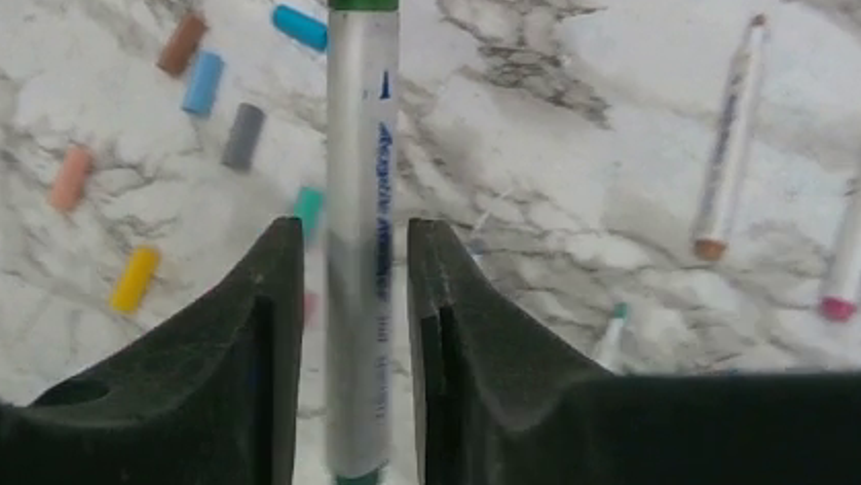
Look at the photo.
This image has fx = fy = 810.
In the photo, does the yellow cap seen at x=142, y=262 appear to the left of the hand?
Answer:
Yep.
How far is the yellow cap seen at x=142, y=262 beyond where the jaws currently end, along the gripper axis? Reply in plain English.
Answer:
Close to 11.6 centimeters.
